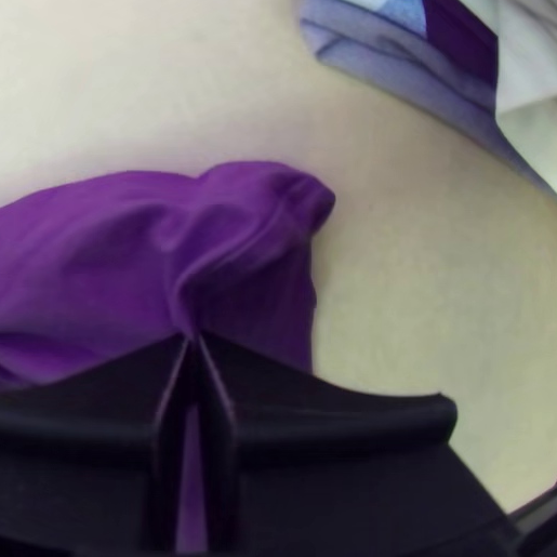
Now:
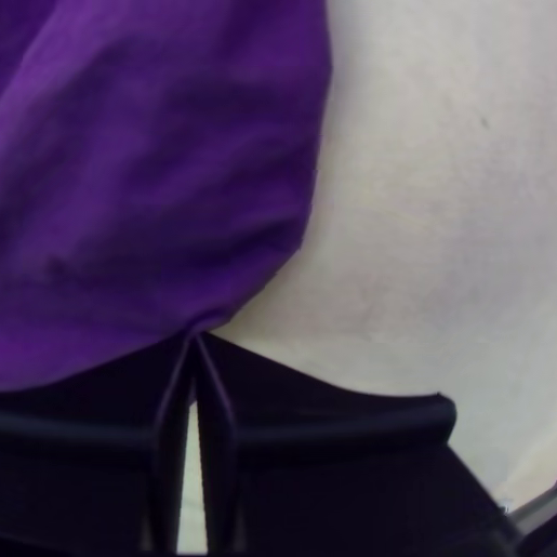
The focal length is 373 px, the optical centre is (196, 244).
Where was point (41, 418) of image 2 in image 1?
on the gripper
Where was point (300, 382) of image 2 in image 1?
on the gripper
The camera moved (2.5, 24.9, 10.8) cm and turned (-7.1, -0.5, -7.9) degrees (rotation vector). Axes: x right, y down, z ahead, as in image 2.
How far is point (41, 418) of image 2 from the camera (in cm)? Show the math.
In image 1: it moves with the camera, so can't triangulate
Estimated depth ≈ 3.8 cm
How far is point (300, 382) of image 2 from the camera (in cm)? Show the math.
In image 1: it moves with the camera, so can't triangulate
Estimated depth ≈ 5.8 cm
